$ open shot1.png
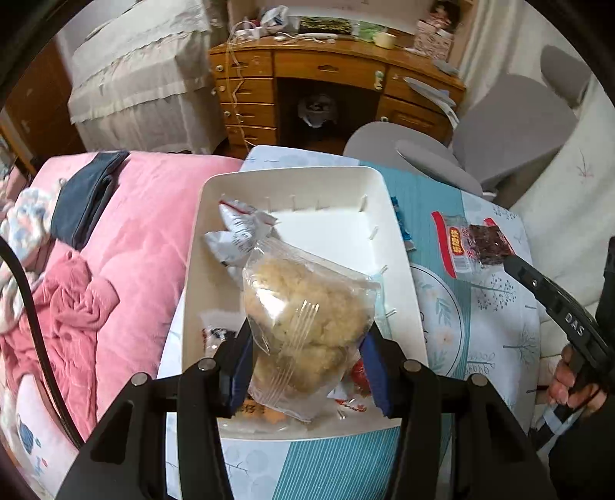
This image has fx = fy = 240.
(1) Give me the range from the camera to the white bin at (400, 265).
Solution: 256mm or so.
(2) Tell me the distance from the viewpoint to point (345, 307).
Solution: Somewhere near 101mm.
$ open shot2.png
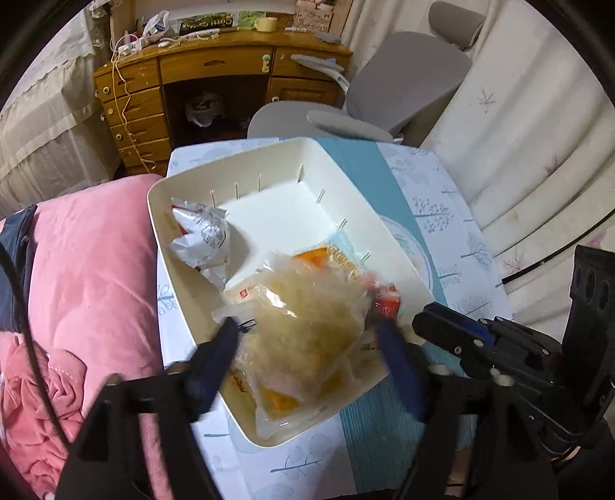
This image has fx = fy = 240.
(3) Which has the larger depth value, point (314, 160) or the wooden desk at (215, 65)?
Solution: The wooden desk at (215, 65) is further away.
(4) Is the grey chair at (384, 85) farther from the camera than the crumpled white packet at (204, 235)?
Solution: yes
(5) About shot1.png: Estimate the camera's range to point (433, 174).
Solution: About 417mm.
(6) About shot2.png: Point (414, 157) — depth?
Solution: Somewhere near 507mm.
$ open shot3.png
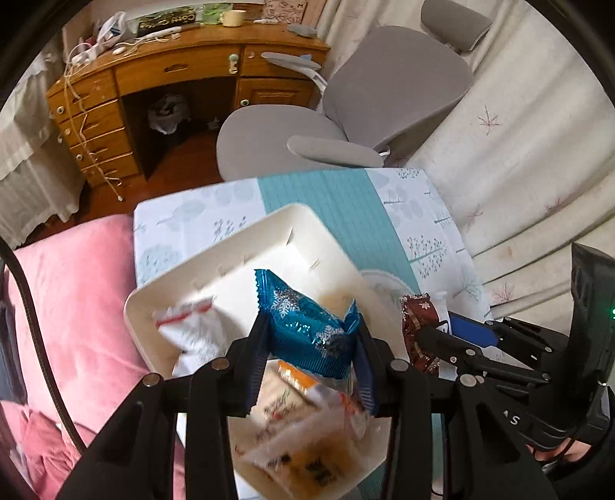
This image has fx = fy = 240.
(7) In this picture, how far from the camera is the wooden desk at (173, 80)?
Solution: 581mm from the camera.
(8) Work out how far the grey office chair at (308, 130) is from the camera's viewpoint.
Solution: Roughly 759mm from the viewpoint.
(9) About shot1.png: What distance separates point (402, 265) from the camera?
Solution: I'd say 249mm.
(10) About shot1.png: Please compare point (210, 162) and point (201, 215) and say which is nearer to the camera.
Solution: Point (201, 215) is closer to the camera.
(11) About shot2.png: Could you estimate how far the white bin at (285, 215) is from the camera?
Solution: Close to 351mm.
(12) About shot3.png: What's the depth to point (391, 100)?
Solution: About 503mm from the camera.
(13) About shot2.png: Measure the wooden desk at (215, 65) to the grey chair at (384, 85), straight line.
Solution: Somewhere around 681mm.
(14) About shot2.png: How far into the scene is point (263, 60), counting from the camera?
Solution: Approximately 711mm.
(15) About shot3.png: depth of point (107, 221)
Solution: Somewhere near 399mm.
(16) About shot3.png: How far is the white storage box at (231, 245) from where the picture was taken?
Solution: The camera is 260mm from the white storage box at (231, 245).
